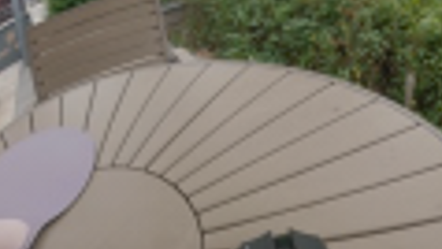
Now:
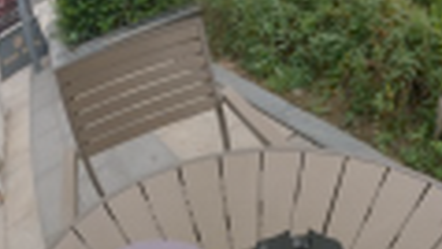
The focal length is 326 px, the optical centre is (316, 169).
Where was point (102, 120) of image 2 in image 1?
[60, 75]
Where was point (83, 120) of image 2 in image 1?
[46, 76]
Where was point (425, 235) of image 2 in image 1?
[313, 118]
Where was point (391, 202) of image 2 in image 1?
[284, 93]
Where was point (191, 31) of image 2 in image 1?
out of view
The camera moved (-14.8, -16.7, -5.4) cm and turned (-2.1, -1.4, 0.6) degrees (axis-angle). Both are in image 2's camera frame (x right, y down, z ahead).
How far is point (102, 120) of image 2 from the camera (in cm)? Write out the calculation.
Match in image 1: (60, 75)
Lens distortion: too large to triangulate
Depth ~ 79.7 cm
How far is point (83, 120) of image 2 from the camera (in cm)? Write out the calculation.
Match in image 1: (46, 76)
Lens distortion: too large to triangulate
Depth ~ 76.2 cm
